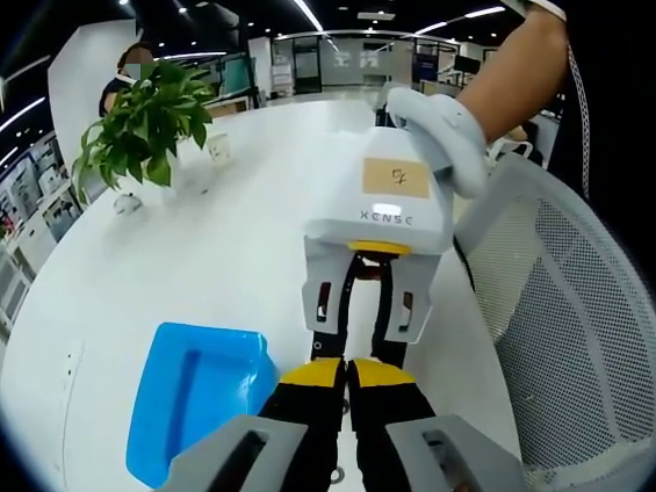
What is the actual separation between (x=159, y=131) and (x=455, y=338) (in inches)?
23.10

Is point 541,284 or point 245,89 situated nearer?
point 541,284

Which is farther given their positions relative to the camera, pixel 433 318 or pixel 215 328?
pixel 433 318

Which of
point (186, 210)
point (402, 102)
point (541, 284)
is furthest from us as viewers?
point (186, 210)

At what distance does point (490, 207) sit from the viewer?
0.278 meters

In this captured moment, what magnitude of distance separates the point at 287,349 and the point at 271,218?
0.238m

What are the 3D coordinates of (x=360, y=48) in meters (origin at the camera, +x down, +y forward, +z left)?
(-4.902, 4.551, -0.702)

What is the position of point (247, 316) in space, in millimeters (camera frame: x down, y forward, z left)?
(81, 266, 94)

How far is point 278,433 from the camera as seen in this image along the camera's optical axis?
0.049m

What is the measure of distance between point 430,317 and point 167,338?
0.916 ft

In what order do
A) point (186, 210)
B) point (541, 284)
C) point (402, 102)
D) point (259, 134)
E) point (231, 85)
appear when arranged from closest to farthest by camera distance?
point (402, 102) → point (541, 284) → point (186, 210) → point (259, 134) → point (231, 85)

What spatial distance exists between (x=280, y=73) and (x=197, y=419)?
6958 millimetres

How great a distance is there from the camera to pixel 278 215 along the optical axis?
41.2cm

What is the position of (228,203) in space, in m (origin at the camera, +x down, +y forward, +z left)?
(-0.085, 0.463, 0.203)

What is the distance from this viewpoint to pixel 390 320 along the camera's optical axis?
0.148 meters

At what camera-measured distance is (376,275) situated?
0.529 ft

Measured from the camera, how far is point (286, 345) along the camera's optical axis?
0.776 feet

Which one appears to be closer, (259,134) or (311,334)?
(311,334)

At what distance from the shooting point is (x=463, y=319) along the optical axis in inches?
9.24

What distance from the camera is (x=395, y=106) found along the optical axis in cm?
9.3

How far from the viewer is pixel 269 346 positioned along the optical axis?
23.6 centimetres

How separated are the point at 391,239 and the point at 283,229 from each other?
12.16 inches

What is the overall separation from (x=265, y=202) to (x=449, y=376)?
408 mm
